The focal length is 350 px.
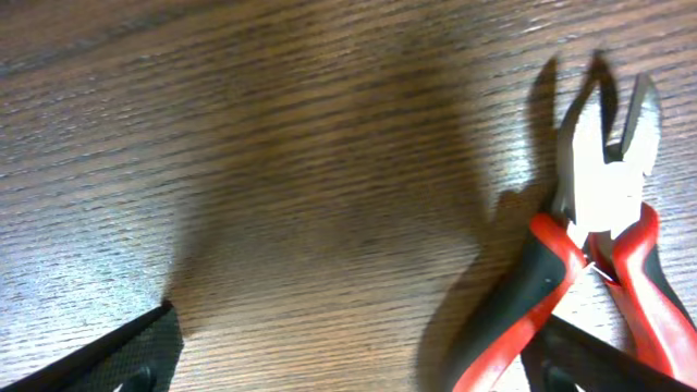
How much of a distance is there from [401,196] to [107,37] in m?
0.07

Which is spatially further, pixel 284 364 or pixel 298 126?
pixel 284 364

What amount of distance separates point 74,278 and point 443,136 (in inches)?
3.94

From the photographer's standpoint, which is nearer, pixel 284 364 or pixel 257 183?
pixel 257 183

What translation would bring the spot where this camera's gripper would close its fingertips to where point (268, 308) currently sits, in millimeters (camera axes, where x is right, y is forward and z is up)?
(-21, 2, 4)

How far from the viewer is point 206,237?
0.284 feet

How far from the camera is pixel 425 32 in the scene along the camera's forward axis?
66mm

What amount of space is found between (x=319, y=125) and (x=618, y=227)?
0.07 metres

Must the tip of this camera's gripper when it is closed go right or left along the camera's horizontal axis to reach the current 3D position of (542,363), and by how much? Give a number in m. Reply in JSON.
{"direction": "right", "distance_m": 0.047}

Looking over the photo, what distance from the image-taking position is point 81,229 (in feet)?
0.28

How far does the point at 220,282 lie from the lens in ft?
0.30

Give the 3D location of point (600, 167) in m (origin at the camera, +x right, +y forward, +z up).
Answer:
(0.050, 0.068, 0.005)

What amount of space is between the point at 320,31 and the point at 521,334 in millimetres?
81

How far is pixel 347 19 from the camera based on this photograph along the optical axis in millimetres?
66

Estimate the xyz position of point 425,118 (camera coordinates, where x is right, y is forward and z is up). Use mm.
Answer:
(17, 73, 16)

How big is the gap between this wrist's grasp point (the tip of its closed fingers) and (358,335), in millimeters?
9

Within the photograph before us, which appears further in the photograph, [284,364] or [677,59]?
[284,364]

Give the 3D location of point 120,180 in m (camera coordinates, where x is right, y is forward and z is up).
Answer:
(-0.051, 0.080, 0.003)

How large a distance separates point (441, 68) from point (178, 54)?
0.05m

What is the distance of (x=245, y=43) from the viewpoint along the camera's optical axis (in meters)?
0.07

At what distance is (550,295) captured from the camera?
0.08 meters

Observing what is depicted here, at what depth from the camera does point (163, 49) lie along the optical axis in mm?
68

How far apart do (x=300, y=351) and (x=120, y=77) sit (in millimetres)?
83

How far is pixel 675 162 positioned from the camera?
7.7 cm
